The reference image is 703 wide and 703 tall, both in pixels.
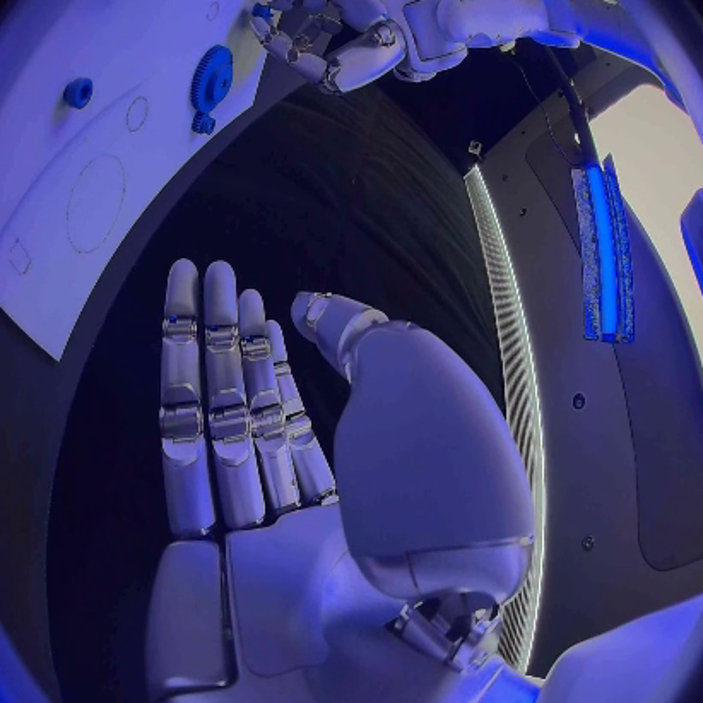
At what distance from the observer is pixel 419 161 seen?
1.719 meters

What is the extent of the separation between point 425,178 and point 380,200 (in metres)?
0.846

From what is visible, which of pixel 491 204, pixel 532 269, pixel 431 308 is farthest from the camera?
pixel 491 204

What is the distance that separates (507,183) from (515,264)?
864 millimetres

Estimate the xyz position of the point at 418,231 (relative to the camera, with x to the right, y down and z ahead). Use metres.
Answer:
(0.411, -0.592, 1.313)

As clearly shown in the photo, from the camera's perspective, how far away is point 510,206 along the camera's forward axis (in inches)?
73.61

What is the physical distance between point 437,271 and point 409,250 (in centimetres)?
26.0

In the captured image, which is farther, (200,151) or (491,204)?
(491,204)

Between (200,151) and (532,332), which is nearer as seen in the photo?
(200,151)

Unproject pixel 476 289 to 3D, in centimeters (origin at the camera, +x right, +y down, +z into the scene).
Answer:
(103.2, -41.7, 172.0)

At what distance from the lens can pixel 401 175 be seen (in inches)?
54.96

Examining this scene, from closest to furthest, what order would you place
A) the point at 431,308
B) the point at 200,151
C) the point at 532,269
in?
1. the point at 200,151
2. the point at 431,308
3. the point at 532,269

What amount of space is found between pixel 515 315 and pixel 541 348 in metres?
0.366

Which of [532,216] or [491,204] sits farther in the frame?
[491,204]

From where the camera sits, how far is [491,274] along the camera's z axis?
202.1 centimetres

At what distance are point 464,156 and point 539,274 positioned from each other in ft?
5.972

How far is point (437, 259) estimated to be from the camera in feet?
4.526

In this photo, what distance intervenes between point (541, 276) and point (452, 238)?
794 mm

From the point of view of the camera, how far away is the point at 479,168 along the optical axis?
2.410 m

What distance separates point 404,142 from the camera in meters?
1.644

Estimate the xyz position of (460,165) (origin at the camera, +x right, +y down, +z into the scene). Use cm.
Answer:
(147.9, -202.5, 253.3)

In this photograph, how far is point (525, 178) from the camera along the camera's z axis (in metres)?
1.681

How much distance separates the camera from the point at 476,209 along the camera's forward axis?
238.1cm
